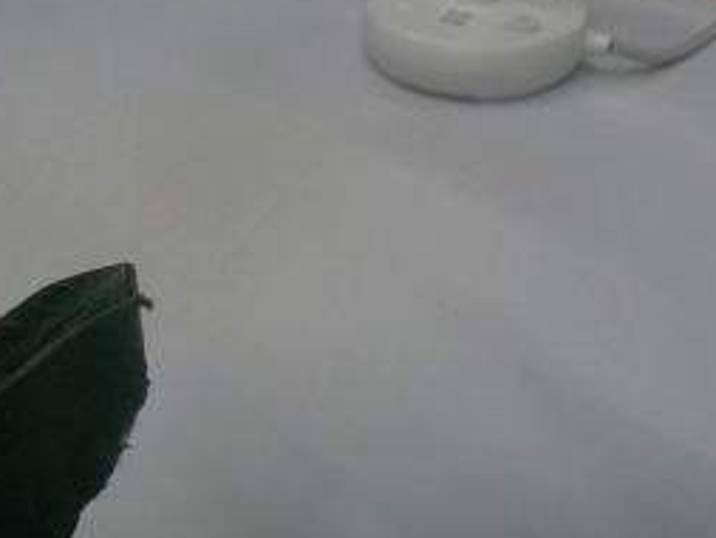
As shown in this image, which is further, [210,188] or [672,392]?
[210,188]

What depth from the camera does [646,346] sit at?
0.618ft

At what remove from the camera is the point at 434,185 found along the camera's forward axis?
0.25 meters

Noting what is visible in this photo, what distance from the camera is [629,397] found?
17.6 centimetres

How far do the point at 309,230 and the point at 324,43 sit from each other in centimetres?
16.2

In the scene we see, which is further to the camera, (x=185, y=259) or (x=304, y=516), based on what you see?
(x=185, y=259)

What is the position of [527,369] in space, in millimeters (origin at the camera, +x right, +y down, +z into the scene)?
(51, 30, 185)

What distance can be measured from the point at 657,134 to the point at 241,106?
19.6cm

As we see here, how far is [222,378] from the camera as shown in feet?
0.61

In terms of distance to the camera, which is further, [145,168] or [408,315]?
[145,168]

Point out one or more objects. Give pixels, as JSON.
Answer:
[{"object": "white cord", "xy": [711, 32]}]

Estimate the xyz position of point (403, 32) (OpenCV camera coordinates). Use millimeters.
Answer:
(22, -112, 288)

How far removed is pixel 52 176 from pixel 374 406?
0.584ft

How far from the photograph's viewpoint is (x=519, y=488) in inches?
6.23

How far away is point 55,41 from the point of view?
0.36 meters

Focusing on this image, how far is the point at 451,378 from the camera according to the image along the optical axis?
18.4 centimetres

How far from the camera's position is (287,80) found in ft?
1.05

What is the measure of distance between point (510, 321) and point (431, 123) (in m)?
0.12
